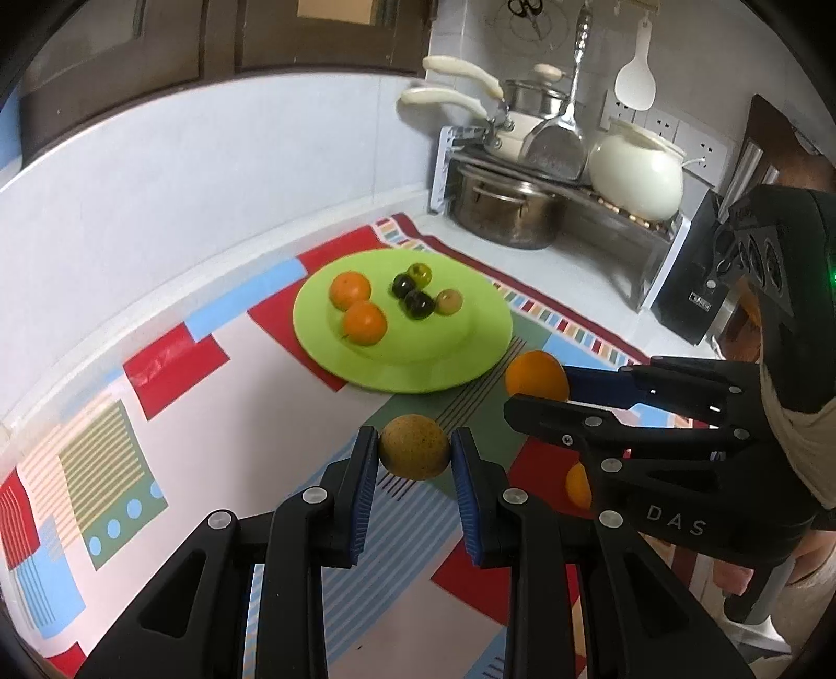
- Find the white jar in the camera frame (x right, y down, z forward) and report its coordinates in metres.
= (0.286, -0.236, 0.295)
